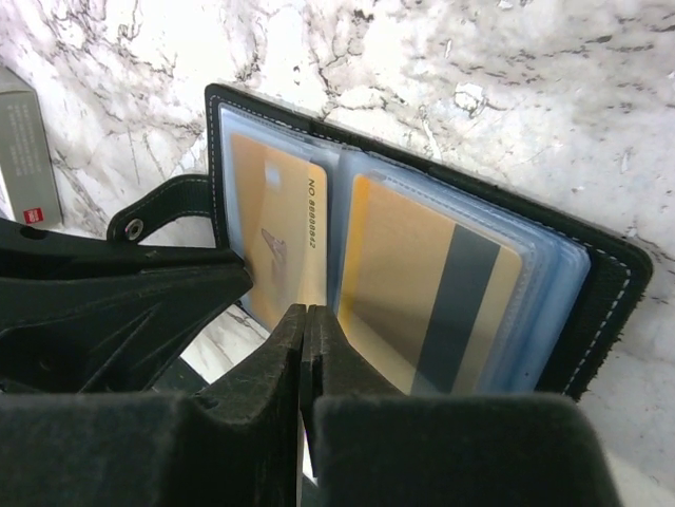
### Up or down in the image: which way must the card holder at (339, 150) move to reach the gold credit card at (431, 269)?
down

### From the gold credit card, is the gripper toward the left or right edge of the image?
left

